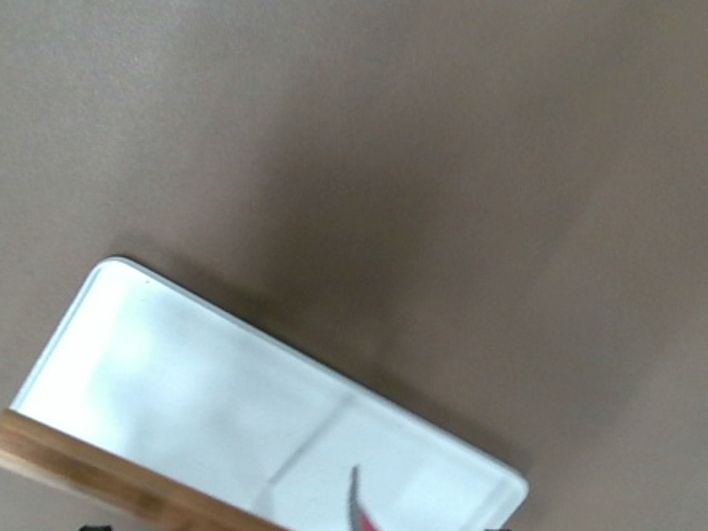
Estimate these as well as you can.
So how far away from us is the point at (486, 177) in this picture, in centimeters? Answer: Approximately 27.6 centimeters
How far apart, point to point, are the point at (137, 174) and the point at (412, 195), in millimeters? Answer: Approximately 114 millimeters
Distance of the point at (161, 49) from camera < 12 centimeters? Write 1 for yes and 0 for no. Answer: 0
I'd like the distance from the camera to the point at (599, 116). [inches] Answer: Approximately 10.9 inches
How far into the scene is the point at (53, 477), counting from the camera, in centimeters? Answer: Approximately 16.1 centimeters
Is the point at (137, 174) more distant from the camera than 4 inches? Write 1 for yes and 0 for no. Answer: 1
